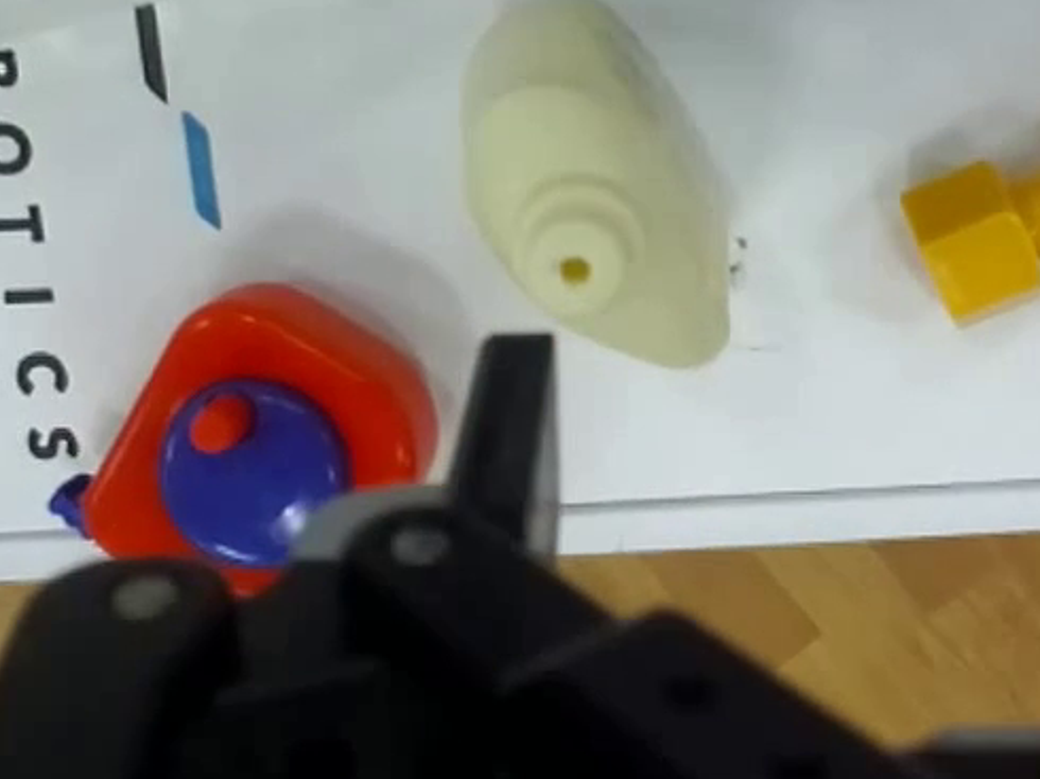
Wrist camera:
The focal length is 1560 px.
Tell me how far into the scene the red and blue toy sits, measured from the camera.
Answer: 26.9 cm
